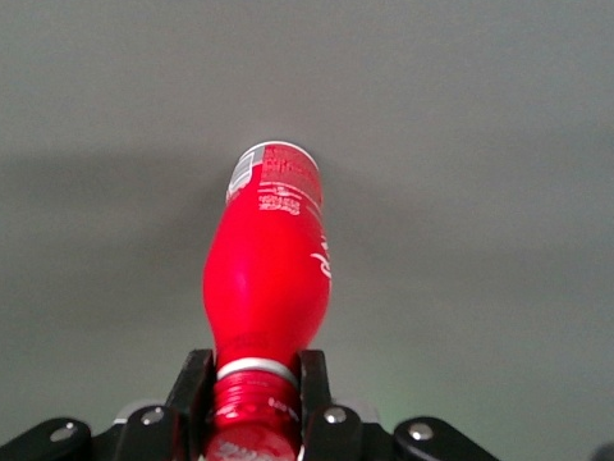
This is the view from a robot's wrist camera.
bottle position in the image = (x=265, y=278)
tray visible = No.
